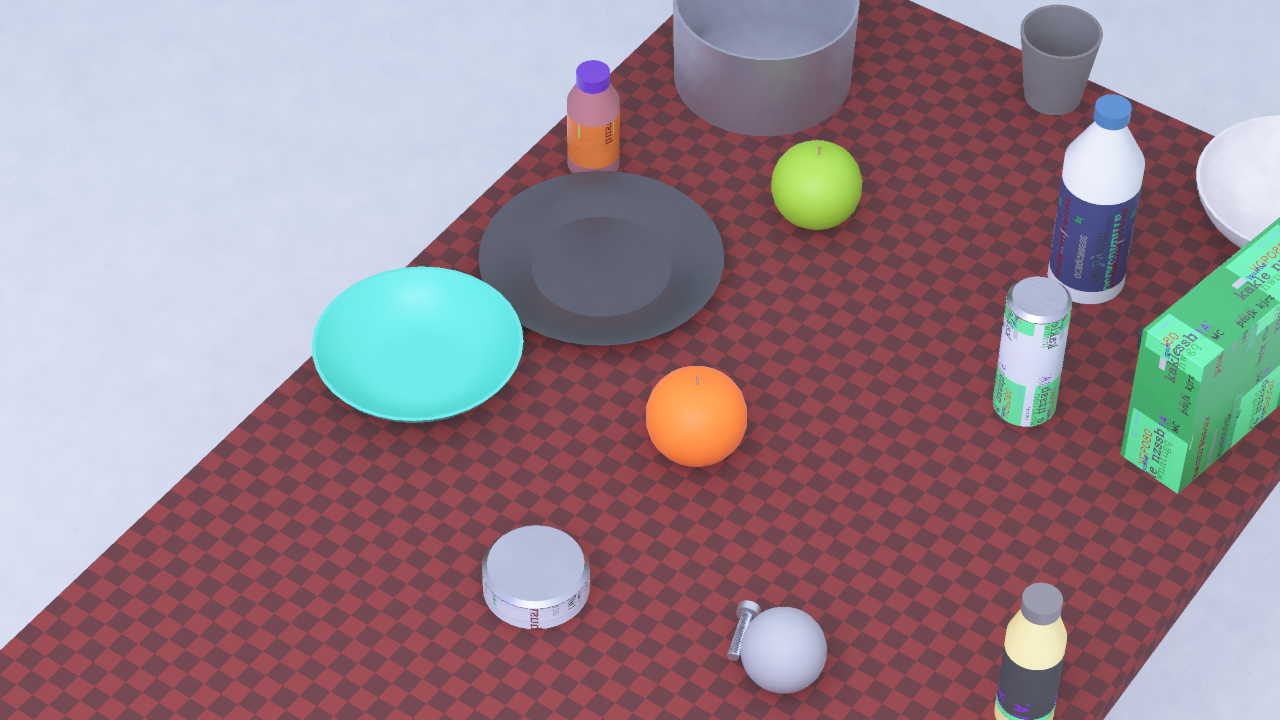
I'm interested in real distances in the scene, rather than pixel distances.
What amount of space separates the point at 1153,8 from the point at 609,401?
5.915ft

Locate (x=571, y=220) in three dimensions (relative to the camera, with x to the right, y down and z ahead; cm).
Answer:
(-6.1, -12.4, 275.4)

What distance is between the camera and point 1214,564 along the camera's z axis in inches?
99.31

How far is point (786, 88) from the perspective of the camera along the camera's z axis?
2794 millimetres

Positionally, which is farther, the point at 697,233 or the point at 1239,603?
the point at 1239,603

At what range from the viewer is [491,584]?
95.91 inches

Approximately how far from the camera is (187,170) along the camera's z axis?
3959 millimetres

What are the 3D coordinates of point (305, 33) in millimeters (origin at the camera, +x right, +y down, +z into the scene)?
(-446, -436, 4140)

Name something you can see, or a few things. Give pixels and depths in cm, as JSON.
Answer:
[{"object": "can", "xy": [1031, 351], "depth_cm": 252.4}, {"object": "cup", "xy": [1058, 56], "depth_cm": 279.5}]

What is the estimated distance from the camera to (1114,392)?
262.5 centimetres

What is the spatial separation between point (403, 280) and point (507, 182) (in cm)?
17.7

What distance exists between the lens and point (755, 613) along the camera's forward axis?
244.2 centimetres

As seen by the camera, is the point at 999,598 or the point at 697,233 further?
the point at 697,233

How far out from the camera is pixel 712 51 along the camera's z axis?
277.9 centimetres

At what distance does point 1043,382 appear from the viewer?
255.3 centimetres

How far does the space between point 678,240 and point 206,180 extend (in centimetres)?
135.4

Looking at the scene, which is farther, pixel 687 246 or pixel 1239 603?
pixel 1239 603

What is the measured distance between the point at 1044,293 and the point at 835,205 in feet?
0.86
